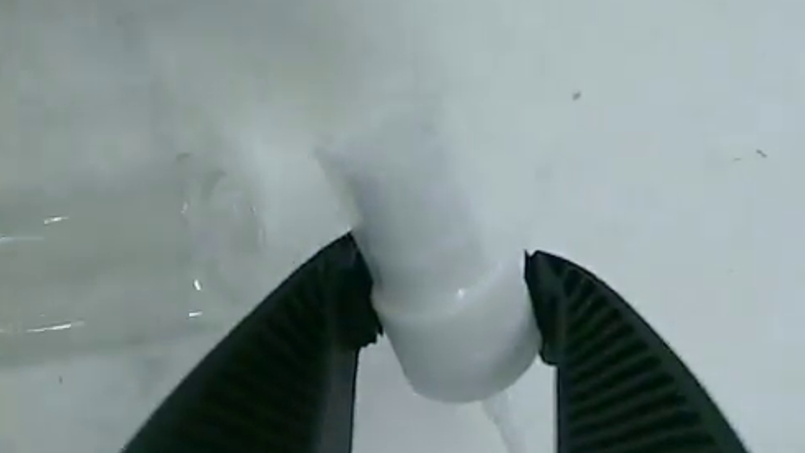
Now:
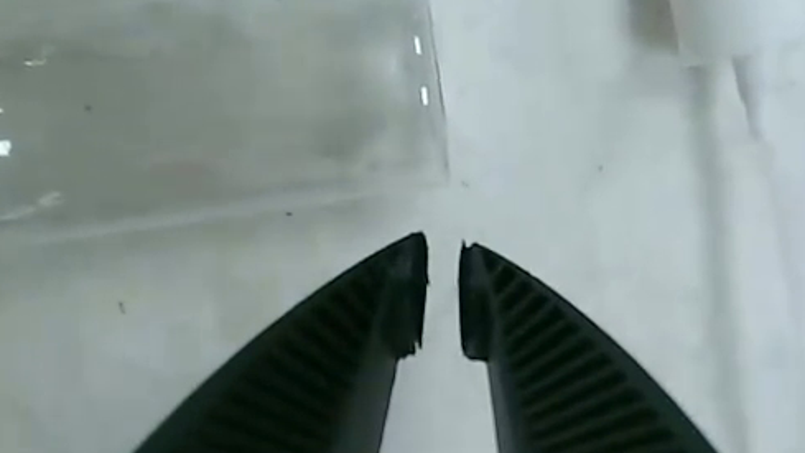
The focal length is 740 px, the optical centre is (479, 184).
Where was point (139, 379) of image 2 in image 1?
[73, 433]
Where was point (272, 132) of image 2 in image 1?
[138, 260]
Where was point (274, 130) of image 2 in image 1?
[139, 258]
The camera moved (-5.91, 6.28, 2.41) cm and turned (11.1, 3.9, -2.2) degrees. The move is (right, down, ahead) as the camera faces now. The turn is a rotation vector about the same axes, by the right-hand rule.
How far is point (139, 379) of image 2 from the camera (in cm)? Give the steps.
In image 1: (73, 433)
Lens distortion: small
Without the rotation = (73, 433) rotated by (-11.1, -3.9, 2.2) degrees = (-51, 602)
Shift in y = 602 - 379 = 223 px
Pixels from centre = 602 - 184 = 418 px
Depth = (focal length * move down - pixels from centre * move ahead) / shift = (740 * 6.28 - 418 * 2.41) / 223 = (4647.2 - 1007.38) / 223 = 3639.82 / 223 = 16.3 cm
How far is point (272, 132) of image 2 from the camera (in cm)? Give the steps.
In image 1: (138, 260)
Lens distortion: small
Without the rotation = (138, 260) rotated by (-11.1, -3.9, 2.2) degrees = (54, 400)
Shift in y = 400 - 132 = 268 px
Pixels from centre = 400 - 184 = 216 px
Depth = (focal length * move down - pixels from centre * move ahead) / shift = (740 * 6.28 - 216 * 2.41) / 268 = (4647.2 - 520.56) / 268 = 4126.64 / 268 = 15.4 cm
